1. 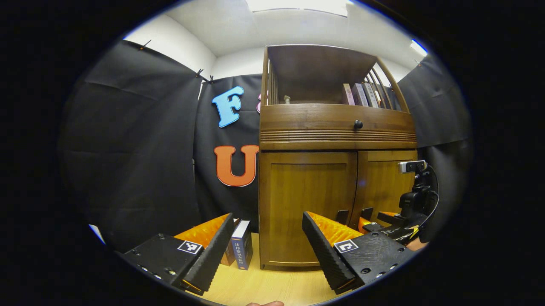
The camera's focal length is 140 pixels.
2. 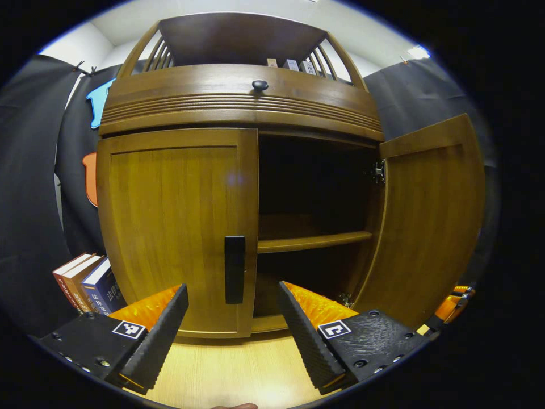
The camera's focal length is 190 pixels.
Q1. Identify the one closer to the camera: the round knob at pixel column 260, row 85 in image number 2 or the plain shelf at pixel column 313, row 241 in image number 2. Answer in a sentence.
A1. Out of the round knob at pixel column 260, row 85 in image number 2 and the plain shelf at pixel column 313, row 241 in image number 2, closest to the camera is the round knob.

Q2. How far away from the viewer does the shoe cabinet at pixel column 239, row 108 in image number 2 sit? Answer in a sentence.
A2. The estimated depth of the shoe cabinet at pixel column 239, row 108 in image number 2 from the camera is 230 mm.

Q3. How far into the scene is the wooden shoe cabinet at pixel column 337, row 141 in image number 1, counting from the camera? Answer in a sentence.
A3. The wooden shoe cabinet at pixel column 337, row 141 in image number 1 sits 315 mm from the camera.

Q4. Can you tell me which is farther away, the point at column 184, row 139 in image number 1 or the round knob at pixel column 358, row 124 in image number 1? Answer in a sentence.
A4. Given the point at column 184, row 139 in image number 1 and the round knob at pixel column 358, row 124 in image number 1, the farther one from the lens is the point at column 184, row 139 in image number 1.

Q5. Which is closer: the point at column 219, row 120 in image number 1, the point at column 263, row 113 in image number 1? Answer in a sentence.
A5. Looking at the point at column 219, row 120 in image number 1 and the point at column 263, row 113 in image number 1, what sits nearer the lens is the point at column 263, row 113 in image number 1.

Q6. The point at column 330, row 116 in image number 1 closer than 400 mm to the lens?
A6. yes

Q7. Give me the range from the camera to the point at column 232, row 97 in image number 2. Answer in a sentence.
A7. Relative to the camera, the point at column 232, row 97 in image number 2 sits at a depth of 226 mm.

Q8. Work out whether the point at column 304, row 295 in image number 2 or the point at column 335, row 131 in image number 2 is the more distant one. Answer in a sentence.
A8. Between the point at column 335, row 131 in image number 2 and the point at column 304, row 295 in image number 2, the one that lies farther from the camera is the point at column 335, row 131 in image number 2.

